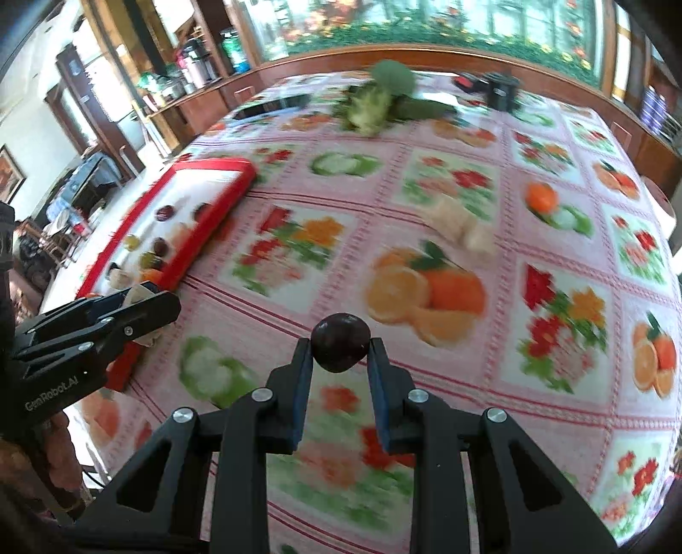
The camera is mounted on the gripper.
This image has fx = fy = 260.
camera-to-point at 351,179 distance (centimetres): 25
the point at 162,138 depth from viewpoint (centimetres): 154
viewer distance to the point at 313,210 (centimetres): 24
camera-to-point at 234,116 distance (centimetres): 44
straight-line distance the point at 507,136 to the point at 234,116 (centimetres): 51
